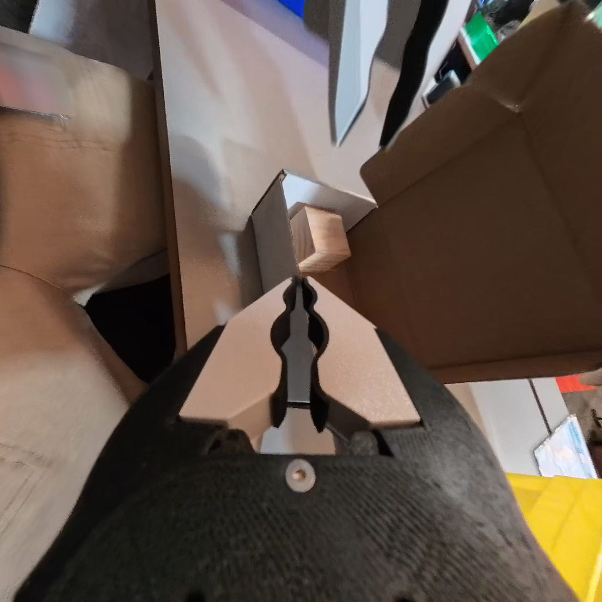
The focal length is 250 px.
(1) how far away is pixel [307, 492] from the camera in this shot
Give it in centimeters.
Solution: 4.9cm
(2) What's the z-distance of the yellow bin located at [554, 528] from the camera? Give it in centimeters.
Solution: 19.3cm
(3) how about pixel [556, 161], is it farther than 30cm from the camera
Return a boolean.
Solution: false
